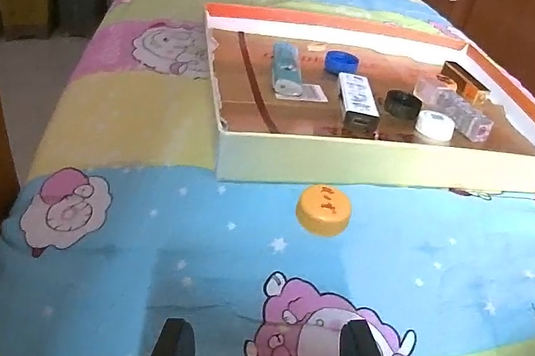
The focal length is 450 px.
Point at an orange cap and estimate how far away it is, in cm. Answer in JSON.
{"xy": [323, 210], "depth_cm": 23.8}
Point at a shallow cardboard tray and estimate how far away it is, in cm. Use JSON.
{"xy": [395, 161], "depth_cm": 26.5}
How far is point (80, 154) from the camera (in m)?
0.256
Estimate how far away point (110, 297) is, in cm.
18.8
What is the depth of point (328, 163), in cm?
25.8
